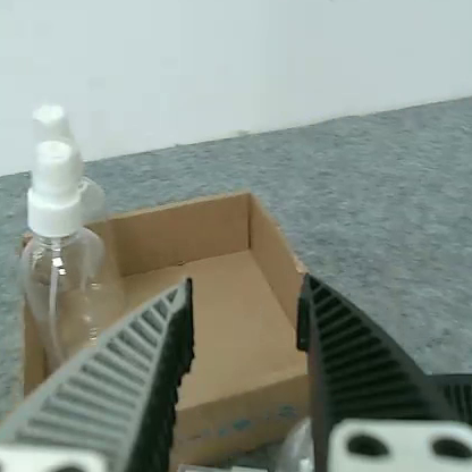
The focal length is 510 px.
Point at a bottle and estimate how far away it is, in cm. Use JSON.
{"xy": [75, 298], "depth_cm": 27.9}
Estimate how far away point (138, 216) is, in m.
0.352
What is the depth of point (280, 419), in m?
0.275
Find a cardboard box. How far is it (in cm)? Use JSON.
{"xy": [244, 392], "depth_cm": 25.4}
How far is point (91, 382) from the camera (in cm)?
9.2
